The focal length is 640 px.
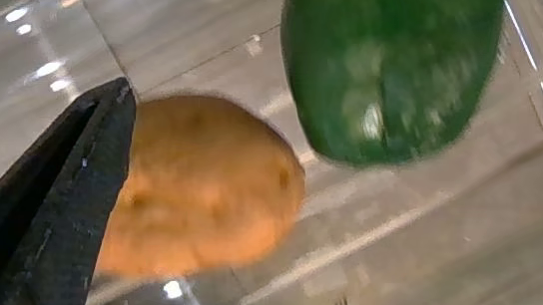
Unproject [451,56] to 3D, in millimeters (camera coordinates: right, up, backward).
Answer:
(54, 29, -185)

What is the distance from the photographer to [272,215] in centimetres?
20.8

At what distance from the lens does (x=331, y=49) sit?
0.19m

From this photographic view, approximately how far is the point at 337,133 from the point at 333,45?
0.03m

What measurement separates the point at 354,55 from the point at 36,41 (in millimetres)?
185

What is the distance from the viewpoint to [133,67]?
30.8cm

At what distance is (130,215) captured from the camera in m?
0.20

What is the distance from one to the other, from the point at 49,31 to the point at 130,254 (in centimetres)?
14.8

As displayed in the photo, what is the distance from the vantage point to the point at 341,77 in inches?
7.49

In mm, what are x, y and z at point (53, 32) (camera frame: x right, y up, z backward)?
(-102, 57, -311)

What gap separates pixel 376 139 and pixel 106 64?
0.16 meters

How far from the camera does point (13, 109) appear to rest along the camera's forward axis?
0.32m

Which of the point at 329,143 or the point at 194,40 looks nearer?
the point at 329,143

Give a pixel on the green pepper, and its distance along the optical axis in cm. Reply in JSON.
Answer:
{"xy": [393, 46], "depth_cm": 18.4}

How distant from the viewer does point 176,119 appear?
0.21 metres

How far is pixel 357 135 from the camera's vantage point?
195 millimetres
